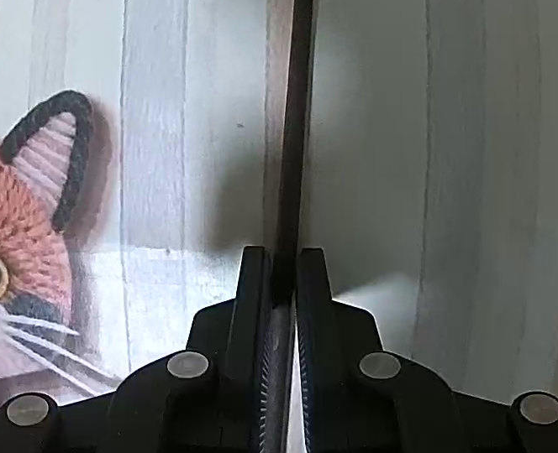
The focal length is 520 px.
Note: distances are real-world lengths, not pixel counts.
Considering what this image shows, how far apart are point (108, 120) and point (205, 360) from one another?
0.224 ft

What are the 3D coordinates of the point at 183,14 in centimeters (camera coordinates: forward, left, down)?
(11.5, 2.3, -5.0)

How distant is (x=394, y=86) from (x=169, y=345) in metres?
0.09

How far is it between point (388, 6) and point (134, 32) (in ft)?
0.20

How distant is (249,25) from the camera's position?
114 mm

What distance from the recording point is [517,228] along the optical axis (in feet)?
0.39

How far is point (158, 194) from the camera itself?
0.406 ft

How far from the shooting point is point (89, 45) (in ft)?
0.39

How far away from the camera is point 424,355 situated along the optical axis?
126mm

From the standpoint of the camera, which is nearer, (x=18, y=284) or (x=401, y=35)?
(x=401, y=35)

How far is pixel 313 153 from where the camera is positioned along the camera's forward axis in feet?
0.39

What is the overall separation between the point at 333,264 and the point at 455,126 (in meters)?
0.04

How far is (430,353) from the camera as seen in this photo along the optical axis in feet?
0.41

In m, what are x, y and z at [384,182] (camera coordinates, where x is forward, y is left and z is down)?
(0.119, -0.024, -0.010)

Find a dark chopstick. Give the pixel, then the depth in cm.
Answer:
(297, 99), 11.6 cm

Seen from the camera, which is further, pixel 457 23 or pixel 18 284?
pixel 18 284

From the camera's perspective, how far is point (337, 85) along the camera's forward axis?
4.53 inches
